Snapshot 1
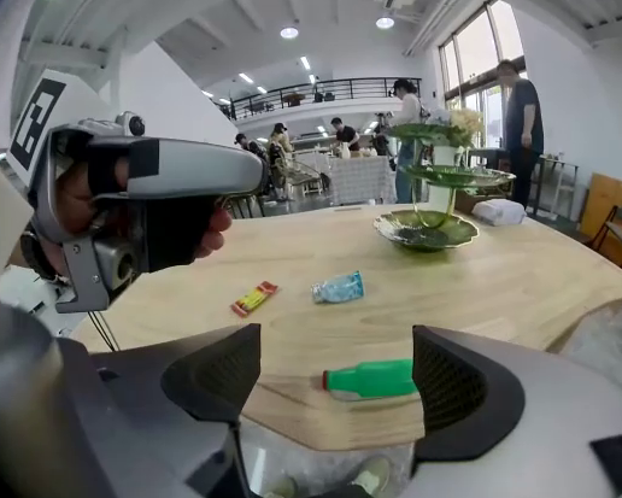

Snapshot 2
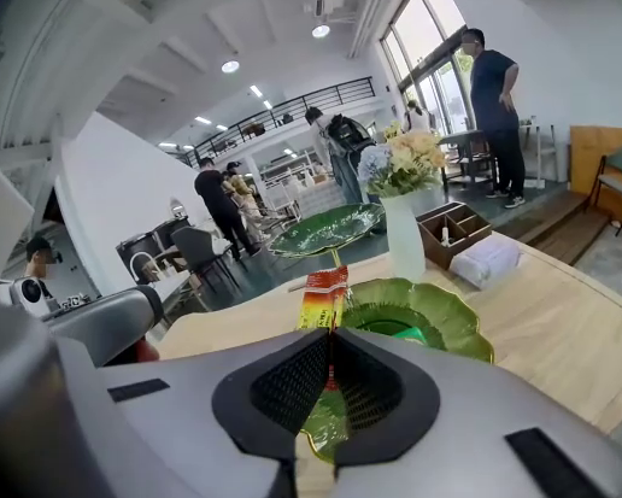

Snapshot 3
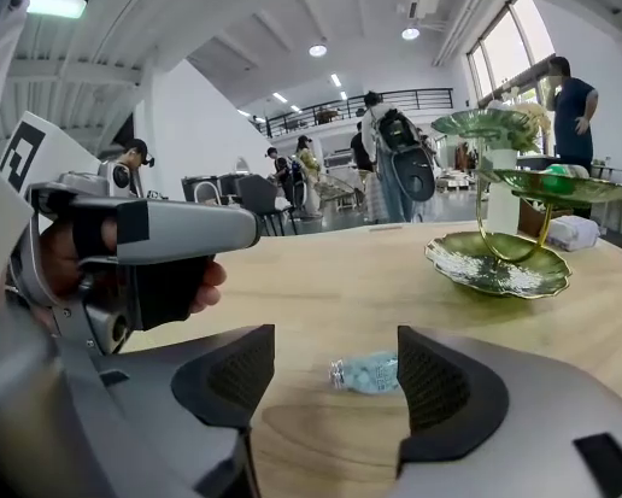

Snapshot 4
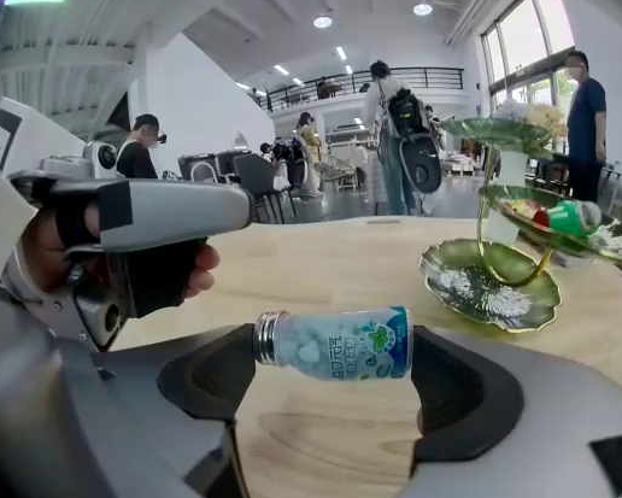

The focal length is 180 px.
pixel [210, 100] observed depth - 239.4 cm.
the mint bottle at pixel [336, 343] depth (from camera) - 7.5 cm.
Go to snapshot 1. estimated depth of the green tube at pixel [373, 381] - 14.4 cm.
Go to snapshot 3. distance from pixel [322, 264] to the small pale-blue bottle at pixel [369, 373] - 29.8 cm.
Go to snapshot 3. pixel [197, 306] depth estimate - 12.5 cm.
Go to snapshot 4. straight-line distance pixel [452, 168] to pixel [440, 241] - 506.4 cm.
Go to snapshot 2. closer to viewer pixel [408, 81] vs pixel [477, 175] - Pixel [477, 175].
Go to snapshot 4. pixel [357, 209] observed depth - 225.0 cm.
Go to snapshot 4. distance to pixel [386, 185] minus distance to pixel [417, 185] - 21.5 cm.
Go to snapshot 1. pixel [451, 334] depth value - 6.2 cm.
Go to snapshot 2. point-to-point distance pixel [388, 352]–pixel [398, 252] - 42.5 cm.
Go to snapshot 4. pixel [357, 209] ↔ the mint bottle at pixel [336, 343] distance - 231.7 cm.
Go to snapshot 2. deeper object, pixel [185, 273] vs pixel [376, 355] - Pixel [185, 273].
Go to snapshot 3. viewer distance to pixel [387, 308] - 24.6 cm.
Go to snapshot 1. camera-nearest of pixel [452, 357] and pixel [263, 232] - Pixel [452, 357].
